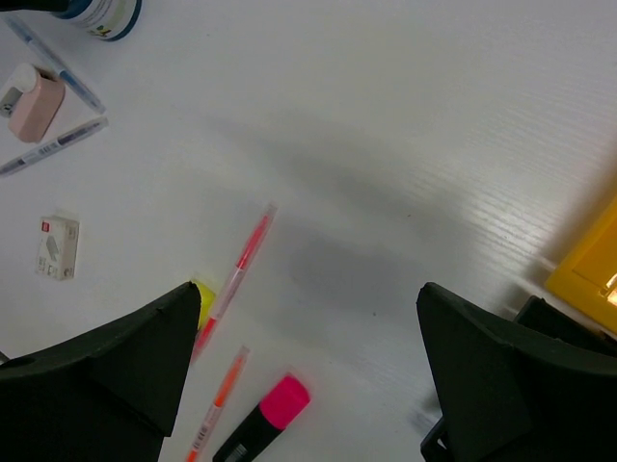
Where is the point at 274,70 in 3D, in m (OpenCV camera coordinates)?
(-0.031, -0.123, 0.280)

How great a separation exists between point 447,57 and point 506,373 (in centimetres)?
22.1

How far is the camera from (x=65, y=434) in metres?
0.067

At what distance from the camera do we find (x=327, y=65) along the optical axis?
268 mm

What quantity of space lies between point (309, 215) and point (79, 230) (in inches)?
8.90

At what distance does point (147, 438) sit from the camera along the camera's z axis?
3.93 inches

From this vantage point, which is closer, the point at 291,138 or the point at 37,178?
the point at 291,138

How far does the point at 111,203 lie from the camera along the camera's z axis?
334 millimetres

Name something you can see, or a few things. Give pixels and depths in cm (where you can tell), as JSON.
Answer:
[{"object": "pink highlighter", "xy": [265, 419], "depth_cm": 28.3}, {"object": "yellow highlighter", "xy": [204, 298]}]

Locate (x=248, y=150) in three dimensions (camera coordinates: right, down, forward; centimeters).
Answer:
(-5.1, -6.5, 29.0)

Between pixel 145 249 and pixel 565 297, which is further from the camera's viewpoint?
pixel 145 249

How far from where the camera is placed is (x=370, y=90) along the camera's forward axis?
0.852 feet

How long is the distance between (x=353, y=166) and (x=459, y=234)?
0.085 metres

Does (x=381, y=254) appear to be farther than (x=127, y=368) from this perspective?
Yes

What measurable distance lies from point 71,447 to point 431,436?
21.7cm

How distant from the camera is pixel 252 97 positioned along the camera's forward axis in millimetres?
287

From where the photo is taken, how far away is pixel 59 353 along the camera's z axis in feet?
0.265

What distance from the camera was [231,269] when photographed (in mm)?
297
